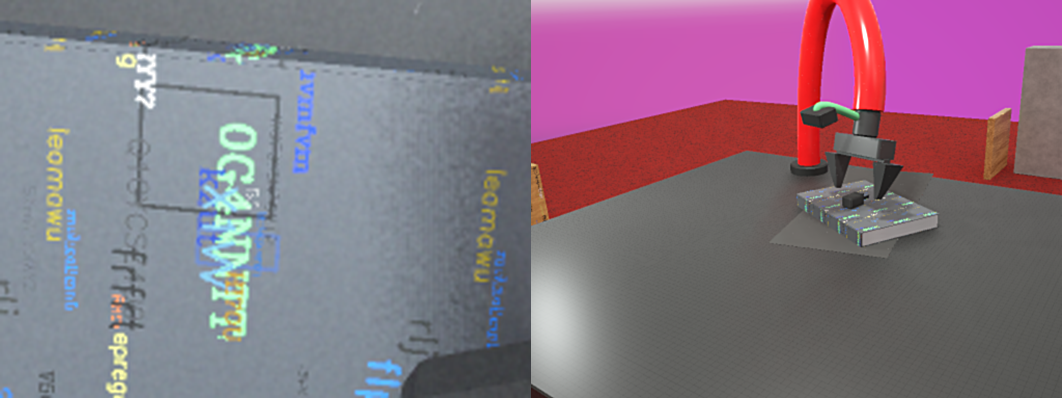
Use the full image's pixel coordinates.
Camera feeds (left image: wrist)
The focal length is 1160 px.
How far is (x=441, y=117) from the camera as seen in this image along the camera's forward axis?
15.9cm

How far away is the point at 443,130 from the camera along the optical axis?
6.25 inches

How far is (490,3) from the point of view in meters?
0.179

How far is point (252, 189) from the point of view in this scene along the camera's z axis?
165 millimetres

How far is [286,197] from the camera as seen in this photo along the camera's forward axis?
6.47 inches

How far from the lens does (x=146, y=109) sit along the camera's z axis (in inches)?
6.51
